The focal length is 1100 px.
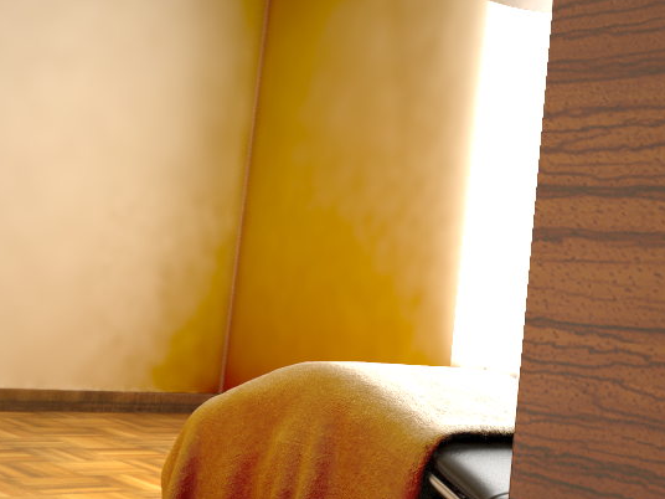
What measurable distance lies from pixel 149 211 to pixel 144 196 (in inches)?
3.1

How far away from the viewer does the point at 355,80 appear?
5.32m

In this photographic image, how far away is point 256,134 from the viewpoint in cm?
588

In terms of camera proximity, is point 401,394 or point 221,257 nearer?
point 401,394

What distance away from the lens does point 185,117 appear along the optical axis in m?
5.64

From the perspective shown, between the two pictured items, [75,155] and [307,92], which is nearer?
[75,155]

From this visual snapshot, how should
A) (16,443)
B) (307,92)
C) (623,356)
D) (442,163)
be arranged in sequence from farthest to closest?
(307,92) > (442,163) > (16,443) > (623,356)

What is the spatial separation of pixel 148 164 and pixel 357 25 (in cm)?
125

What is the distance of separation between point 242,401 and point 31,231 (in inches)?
115

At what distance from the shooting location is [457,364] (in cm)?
451

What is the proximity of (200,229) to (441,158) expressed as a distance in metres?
1.51

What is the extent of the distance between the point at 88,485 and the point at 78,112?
230 cm

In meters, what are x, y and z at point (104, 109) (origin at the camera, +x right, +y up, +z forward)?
(-1.10, 0.68, 5.34)

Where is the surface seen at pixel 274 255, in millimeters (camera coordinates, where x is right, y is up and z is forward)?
(-293, -26, 5637)

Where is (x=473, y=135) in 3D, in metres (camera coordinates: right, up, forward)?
(0.61, 0.49, 4.69)

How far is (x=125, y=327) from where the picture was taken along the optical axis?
547 cm

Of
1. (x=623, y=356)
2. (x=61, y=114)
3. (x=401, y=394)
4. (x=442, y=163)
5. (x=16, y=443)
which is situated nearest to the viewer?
(x=623, y=356)

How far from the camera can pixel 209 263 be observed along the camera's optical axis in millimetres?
5765

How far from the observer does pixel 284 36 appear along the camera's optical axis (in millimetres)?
5791

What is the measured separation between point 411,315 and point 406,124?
0.88 metres

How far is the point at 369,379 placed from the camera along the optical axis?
7.46ft

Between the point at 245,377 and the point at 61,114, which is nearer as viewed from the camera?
the point at 61,114

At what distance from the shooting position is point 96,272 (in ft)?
17.5
